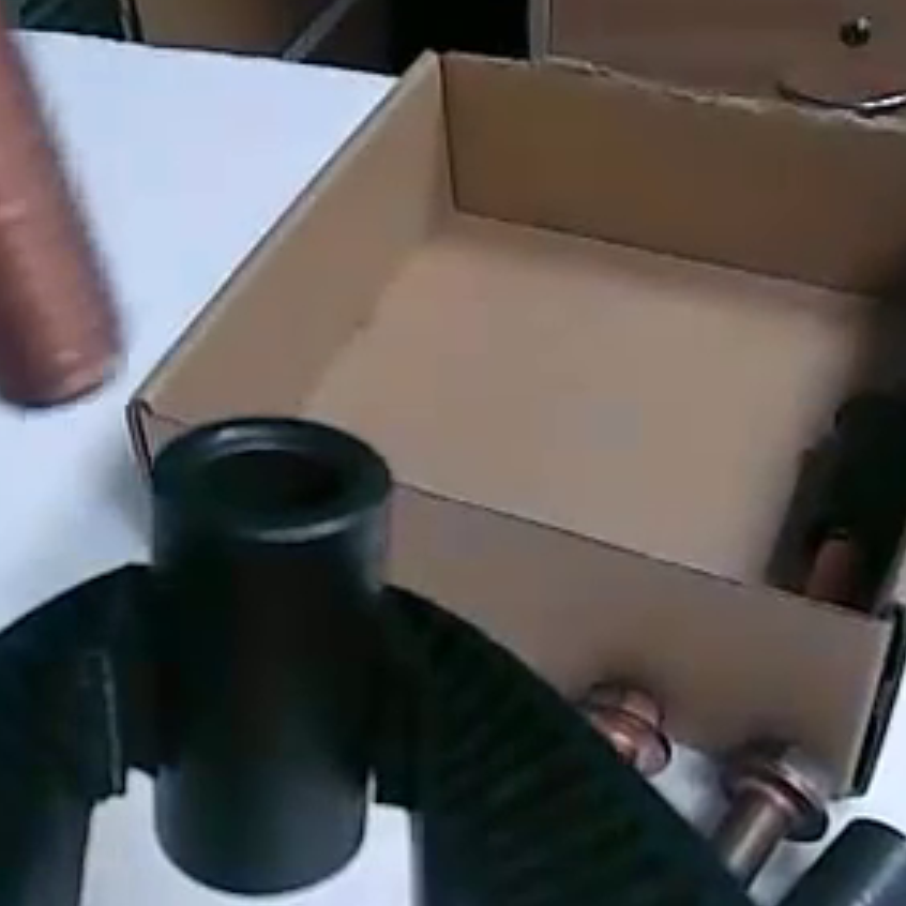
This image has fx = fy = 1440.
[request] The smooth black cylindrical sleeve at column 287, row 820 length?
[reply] around 0.044 m
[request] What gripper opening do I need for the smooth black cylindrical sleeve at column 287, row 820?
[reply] around 0.020 m
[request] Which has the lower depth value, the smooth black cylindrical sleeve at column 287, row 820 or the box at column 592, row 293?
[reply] the smooth black cylindrical sleeve
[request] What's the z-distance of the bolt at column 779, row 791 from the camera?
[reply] around 0.262 m
